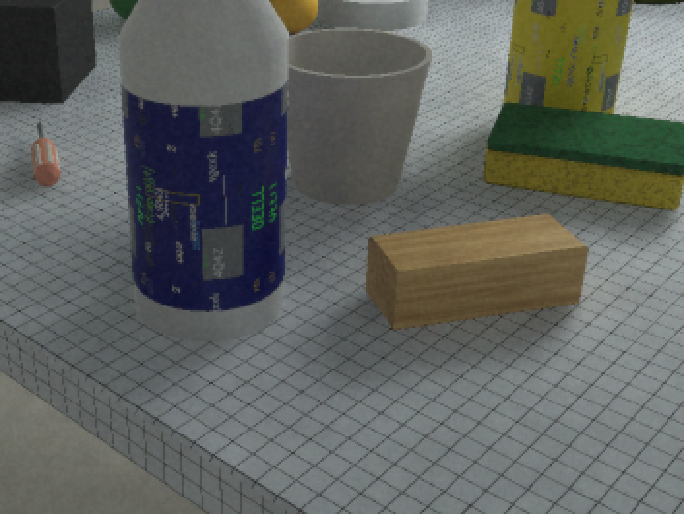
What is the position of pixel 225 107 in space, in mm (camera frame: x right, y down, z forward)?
(-44, -57, 372)

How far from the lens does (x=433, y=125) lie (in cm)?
64.8

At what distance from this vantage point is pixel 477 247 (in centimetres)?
44.5

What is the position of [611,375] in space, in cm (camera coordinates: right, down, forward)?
(10.6, 4.7, 41.8)

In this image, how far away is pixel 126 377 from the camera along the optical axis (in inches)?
15.61

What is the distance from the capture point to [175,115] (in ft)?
1.22

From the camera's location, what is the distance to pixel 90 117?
2.106 feet

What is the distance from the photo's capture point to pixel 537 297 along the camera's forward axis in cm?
45.4

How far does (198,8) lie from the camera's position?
361 millimetres

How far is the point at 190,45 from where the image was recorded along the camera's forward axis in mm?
361

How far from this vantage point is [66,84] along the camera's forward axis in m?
0.67

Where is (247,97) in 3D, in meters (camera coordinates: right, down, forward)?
(-0.036, -0.061, 0.375)
